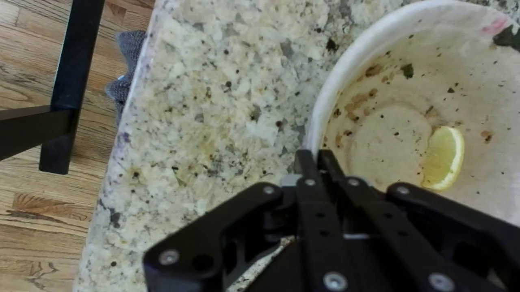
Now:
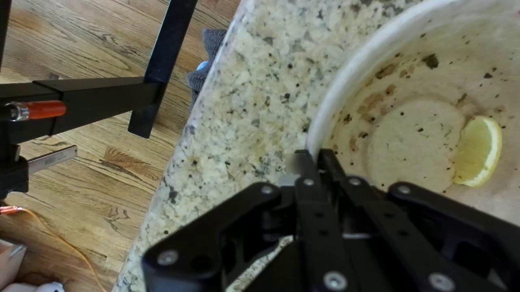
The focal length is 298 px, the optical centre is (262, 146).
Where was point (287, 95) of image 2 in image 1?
[229, 83]
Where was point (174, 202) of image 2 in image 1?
[117, 226]
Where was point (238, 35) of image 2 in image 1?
[164, 24]
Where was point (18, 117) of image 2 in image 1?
out of view
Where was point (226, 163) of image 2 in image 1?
[174, 168]
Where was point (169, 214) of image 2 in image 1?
[114, 242]
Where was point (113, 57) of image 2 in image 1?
[6, 88]
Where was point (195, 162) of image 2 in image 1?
[136, 174]
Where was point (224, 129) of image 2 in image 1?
[165, 131]
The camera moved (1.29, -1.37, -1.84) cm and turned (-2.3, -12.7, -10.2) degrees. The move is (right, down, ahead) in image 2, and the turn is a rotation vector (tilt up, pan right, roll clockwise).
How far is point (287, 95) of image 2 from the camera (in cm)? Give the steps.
Same point in image 1: (229, 83)
Lens distortion: small
Corrected for the turn = (229, 83) rotated by (2.3, 12.7, 10.2) degrees = (308, 71)
Shift in y = 71 − 95 = -24 px
Pixels from centre = 71 − 146 = -75 px
Depth = (focal length × move down − pixels from centre × move ahead) ÷ shift = (298 × (-1.37) − (-75) × (-1.84)) ÷ (-24) = (-408.26 − 138) ÷ (-24) = -546.26 ÷ (-24) = 22.8 cm
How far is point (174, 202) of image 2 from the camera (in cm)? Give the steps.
Same point in image 1: (117, 226)
Lens distortion: small
Corrected for the turn = (117, 226) rotated by (2.3, 12.7, 10.2) degrees = (183, 189)
Shift in y = 189 − 202 = -13 px
Pixels from centre = 189 − 146 = 43 px
Depth = (focal length × move down − pixels from centre × move ahead) ÷ shift = (298 × (-1.37) − 43 × (-1.84)) ÷ (-13) = (-408.26 − (-79.12)) ÷ (-13) = -329.14 ÷ (-13) = 25.3 cm
